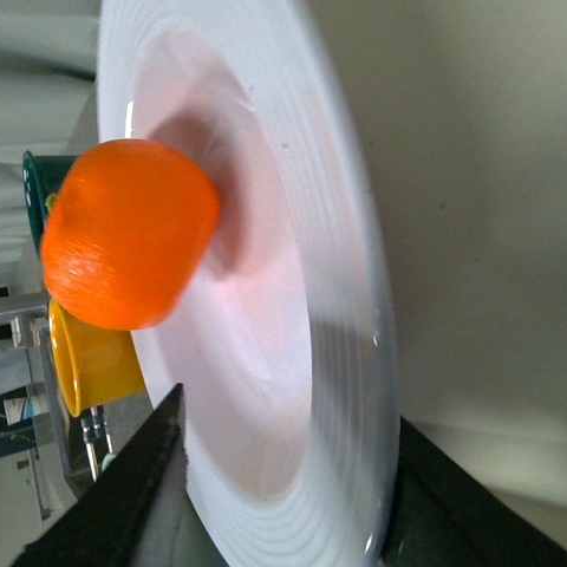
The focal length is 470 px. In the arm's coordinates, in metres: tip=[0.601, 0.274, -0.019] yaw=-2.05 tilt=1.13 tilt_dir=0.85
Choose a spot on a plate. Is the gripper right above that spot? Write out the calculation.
Plate: pixel (279, 341)
Spot straight below the gripper: (427, 352)
Error right in the image ≈ -0.058 m
Error up in the image ≈ -0.019 m, ignoring height (the point only appears above the landing spot because of the viewpoint)
Image right, in the arm's axes = (cos(yaw), sin(yaw)) = (cos(-2.05), sin(-2.05)) = (-0.461, -0.887)
Image up, in the arm's axes = (-sin(yaw), cos(yaw)) = (0.887, -0.461)
Move = error right × image right + error up × image up = -0.058 × (-0.461, -0.887) + (-0.019) × (0.887, -0.461) = (0.010, 0.060) m
New position = tip + move = (0.601, 0.274) + (0.010, 0.060) = (0.611, 0.334) m
Length of the move = √(0.010² + 0.060²) = 0.061 m
Lined up (within 0.02 m)? 0.061 ≥ 0.02, so no
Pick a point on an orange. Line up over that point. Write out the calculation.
Orange: pixel (131, 221)
Spot straight below the gripper: (427, 352)
Error right in the image ≈ -0.076 m
Error up in the image ≈ 0.026 m
Image right, in the arm's axes = (cos(yaw), sin(yaw)) = (cos(-2.05), sin(-2.05)) = (-0.461, -0.887)
Image up, in the arm's axes = (-sin(yaw), cos(yaw)) = (0.887, -0.461)
Move = error right × image right + error up × image up = -0.076 × (-0.461, -0.887) + 0.026 × (0.887, -0.461) = (0.058, 0.055) m
New position = tip + move = (0.601, 0.274) + (0.058, 0.055) = (0.659, 0.329) m
Length of the move = √(0.058² + 0.055²) = 0.080 m
Lined up before moving (within 0.02 m)? 0.080 ≥ 0.02, so no
